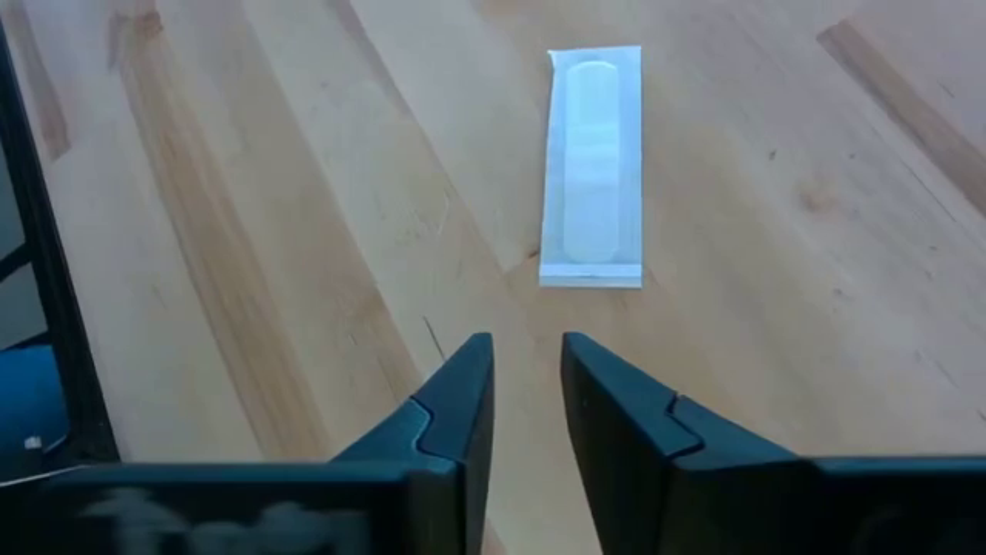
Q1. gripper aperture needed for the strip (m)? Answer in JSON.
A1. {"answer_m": 0.034}

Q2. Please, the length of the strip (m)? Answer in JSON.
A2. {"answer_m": 0.090}

